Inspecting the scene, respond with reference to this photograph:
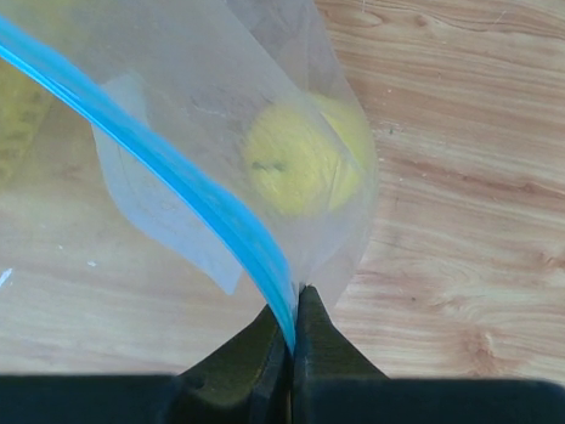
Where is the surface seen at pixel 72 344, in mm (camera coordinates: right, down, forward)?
(-162, 103, 372)

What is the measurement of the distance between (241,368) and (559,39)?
1.343 ft

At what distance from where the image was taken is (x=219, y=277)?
0.37 m

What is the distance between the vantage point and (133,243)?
1.218ft

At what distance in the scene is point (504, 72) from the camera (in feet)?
1.23

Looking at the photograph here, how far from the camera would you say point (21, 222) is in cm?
36.9

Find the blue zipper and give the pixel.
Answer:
[116,128]

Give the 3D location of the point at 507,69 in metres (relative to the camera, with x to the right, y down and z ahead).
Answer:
(0.182, -0.115, 0.374)

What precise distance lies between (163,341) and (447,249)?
9.39 inches

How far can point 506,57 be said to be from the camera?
374 millimetres

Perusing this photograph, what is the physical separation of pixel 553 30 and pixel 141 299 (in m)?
0.39

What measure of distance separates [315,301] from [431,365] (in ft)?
0.96

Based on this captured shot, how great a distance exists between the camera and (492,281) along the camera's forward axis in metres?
0.38

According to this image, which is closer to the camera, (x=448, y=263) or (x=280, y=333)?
(x=280, y=333)

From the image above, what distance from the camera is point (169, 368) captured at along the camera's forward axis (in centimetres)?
37.3

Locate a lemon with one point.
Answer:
[303,156]

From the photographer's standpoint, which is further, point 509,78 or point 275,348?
point 509,78

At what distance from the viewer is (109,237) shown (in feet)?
1.22
